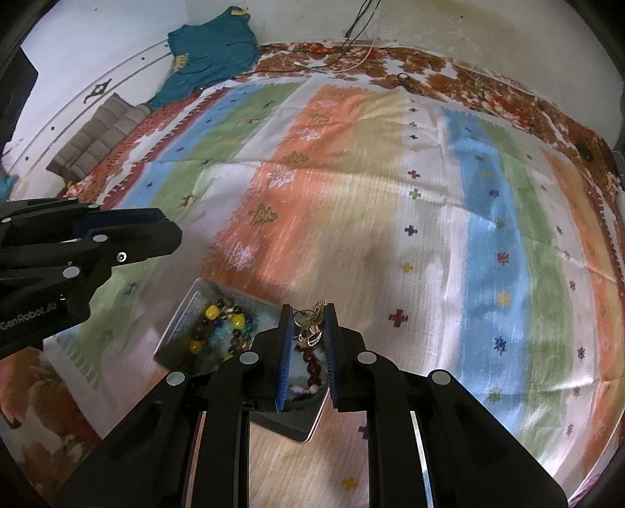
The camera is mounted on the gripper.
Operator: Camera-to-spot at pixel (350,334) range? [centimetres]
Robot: 9.7 centimeters.
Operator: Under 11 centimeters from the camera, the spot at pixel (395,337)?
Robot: No.
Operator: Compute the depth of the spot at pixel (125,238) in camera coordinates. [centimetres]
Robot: 8.4 centimeters.
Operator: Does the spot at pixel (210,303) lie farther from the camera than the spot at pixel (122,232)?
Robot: Yes.
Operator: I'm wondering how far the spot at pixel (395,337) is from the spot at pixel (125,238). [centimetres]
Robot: 22.9 centimeters.
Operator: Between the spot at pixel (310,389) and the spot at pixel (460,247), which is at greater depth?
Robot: The spot at pixel (460,247).
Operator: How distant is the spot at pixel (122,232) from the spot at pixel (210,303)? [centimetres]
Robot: 15.1 centimeters.
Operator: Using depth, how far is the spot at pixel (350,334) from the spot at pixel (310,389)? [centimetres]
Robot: 12.9 centimeters.
